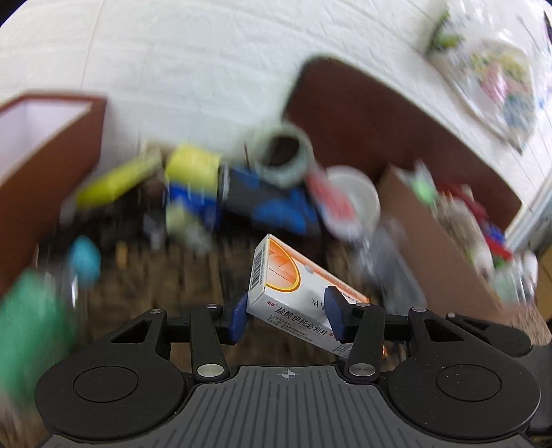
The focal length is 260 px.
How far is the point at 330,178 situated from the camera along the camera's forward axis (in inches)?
16.30

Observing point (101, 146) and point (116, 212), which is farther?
point (101, 146)

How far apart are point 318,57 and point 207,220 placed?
0.272 m

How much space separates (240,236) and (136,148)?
223 mm

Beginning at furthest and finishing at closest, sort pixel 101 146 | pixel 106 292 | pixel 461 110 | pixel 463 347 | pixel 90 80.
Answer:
pixel 461 110 → pixel 101 146 → pixel 90 80 → pixel 106 292 → pixel 463 347

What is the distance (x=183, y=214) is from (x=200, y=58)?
225 mm

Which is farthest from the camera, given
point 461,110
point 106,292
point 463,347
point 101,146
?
point 461,110

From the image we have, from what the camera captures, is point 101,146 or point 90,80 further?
point 101,146

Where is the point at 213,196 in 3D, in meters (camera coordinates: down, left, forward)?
(-0.040, 0.078, 0.273)

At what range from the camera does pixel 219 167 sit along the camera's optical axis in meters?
0.281

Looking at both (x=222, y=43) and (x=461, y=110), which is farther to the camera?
(x=461, y=110)

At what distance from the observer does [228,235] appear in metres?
0.312

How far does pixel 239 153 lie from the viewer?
391 millimetres

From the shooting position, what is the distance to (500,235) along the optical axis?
0.347 metres

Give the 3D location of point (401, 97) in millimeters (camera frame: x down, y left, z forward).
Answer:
(-227, -193, 354)

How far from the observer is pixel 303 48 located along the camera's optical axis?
30.0 cm

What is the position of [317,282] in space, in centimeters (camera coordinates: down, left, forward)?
(3.0, -2.0, 15.9)

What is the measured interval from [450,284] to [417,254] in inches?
2.93

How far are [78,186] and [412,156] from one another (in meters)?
0.552

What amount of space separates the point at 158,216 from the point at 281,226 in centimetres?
13.6

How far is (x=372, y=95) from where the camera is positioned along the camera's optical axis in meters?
0.350

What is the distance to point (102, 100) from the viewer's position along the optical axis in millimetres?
255

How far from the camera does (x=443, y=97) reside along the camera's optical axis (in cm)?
38.3
